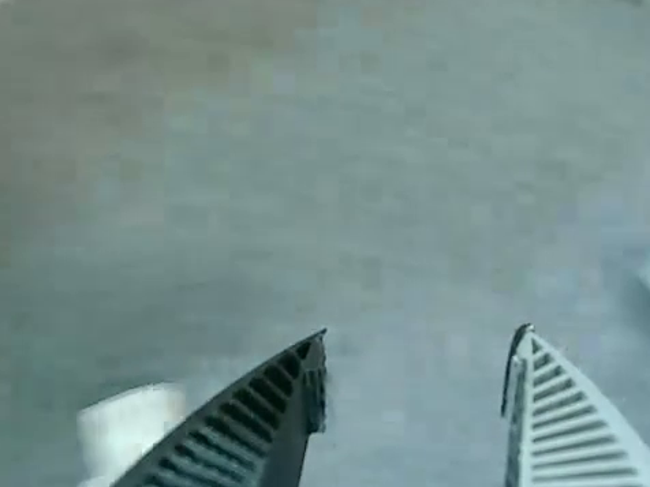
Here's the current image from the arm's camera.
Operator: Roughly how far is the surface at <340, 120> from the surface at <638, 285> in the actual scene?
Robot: Approximately 13.2 cm.
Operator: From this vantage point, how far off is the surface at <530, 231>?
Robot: Approximately 23.1 cm.
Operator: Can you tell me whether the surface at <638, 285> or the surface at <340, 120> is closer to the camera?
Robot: The surface at <638, 285>.
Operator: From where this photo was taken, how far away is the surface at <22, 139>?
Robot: Approximately 29.8 cm.
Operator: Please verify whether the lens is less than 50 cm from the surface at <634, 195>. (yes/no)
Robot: Yes.
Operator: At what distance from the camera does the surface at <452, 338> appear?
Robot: Approximately 23.4 cm.
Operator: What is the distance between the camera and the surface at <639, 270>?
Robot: Approximately 21.9 cm.
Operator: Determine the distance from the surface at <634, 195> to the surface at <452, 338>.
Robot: Approximately 8.5 cm.
